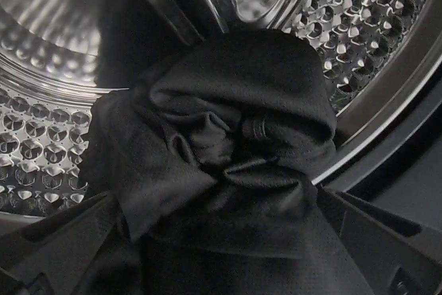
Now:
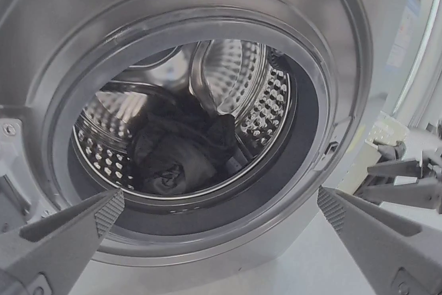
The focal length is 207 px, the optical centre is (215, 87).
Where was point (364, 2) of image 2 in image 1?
out of view
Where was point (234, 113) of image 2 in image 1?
[273, 11]
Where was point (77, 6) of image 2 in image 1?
out of view
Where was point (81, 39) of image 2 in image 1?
out of view
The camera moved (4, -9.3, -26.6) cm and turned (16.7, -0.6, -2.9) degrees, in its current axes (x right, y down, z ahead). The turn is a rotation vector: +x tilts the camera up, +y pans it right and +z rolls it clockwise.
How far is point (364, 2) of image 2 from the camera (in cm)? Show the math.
In image 1: out of view, so can't triangulate
Depth by eye ≈ 17.2 cm
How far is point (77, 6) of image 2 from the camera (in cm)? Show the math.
In image 1: out of view, so can't triangulate
Depth by eye ≈ 10.8 cm
